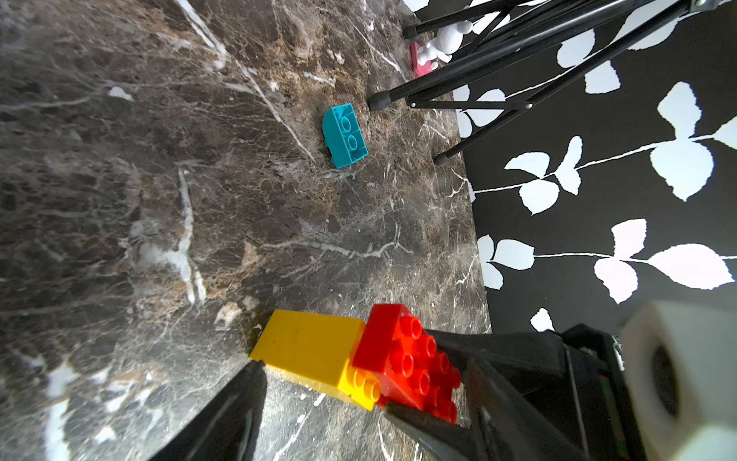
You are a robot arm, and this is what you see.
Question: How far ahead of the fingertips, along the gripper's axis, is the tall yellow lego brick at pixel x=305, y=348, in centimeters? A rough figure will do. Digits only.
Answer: 3

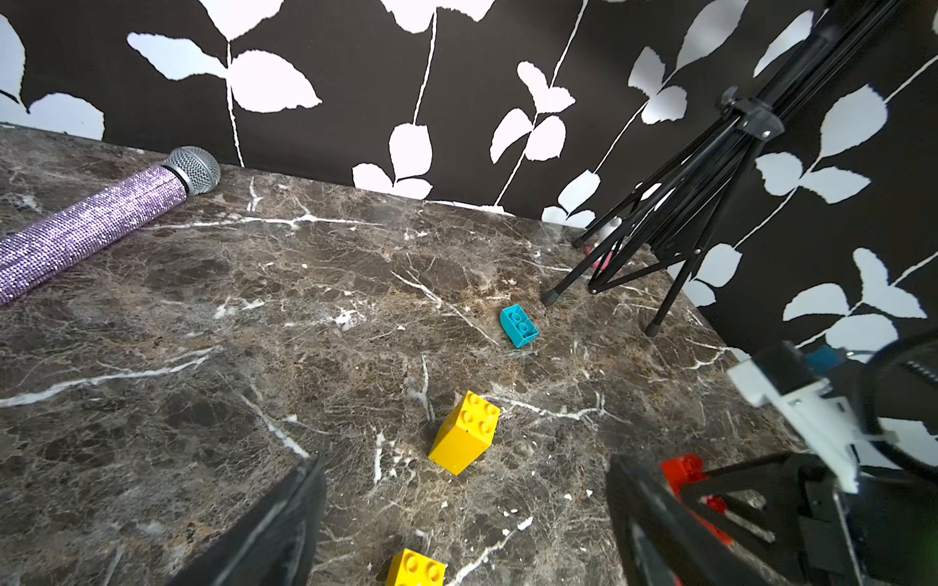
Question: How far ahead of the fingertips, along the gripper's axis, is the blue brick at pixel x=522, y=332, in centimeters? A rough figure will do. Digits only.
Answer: 29

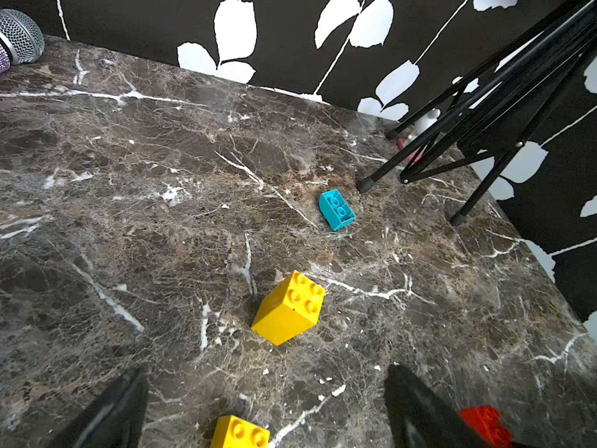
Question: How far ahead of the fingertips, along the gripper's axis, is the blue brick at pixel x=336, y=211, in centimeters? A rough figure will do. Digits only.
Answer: 28

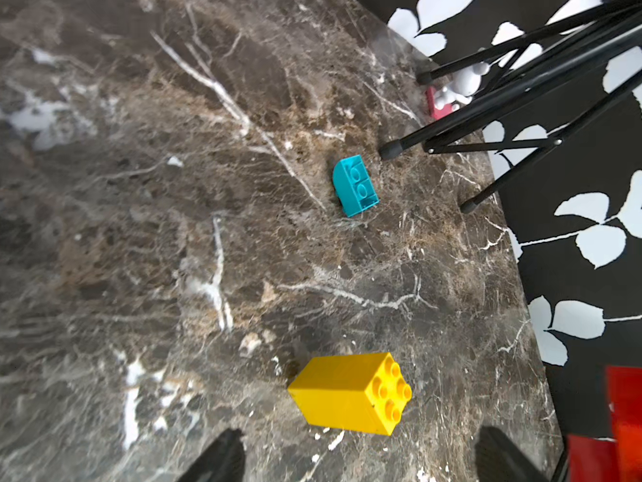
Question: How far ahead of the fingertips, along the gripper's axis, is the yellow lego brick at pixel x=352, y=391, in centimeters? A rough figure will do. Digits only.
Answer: 7

